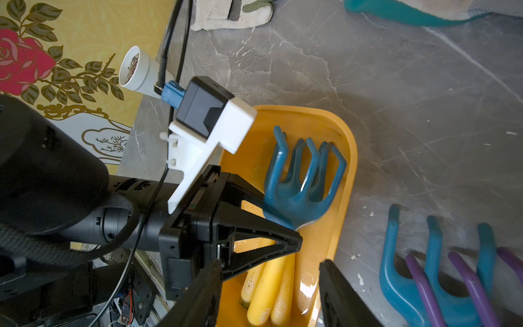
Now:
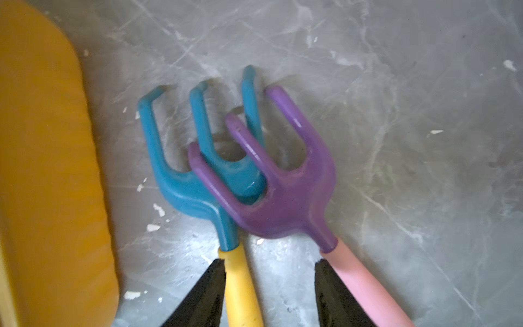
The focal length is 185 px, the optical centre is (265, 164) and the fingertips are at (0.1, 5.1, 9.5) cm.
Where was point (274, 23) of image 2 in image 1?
out of view
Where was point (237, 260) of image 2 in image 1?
out of view
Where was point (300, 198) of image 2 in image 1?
out of view
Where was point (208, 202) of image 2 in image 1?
[418, 311]
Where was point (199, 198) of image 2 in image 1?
[410, 303]
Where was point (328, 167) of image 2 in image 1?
out of view
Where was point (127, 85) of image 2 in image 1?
[372, 194]
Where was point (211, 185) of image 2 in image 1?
[429, 304]
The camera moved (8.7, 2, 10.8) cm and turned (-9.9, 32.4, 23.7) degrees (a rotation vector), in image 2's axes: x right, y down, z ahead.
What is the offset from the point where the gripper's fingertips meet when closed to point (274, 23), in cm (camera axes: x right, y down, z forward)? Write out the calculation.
Same point in image 1: out of view, so can't triangulate
Depth ~ 13.0 cm
Right of the camera ~ 0.6 cm
Down from the camera ~ -9.3 cm
Offset = (right, down, depth) - fingertips = (0.6, -9.3, 13.0) - (0.1, 5.1, 9.5) = (0.5, -14.4, 3.5) cm
Between the fingers? no
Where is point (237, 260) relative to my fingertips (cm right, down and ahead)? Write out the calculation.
Same point in image 1: out of view, so can't triangulate
Depth ~ 12.2 cm
Right of the camera ~ -1.9 cm
Down from the camera ~ 6.0 cm
Offset = (right, down, depth) - fingertips = (-1.9, 6.0, 12.2) - (0.1, 5.1, 9.5) = (-2.0, 0.9, 2.7) cm
Between the fingers? no
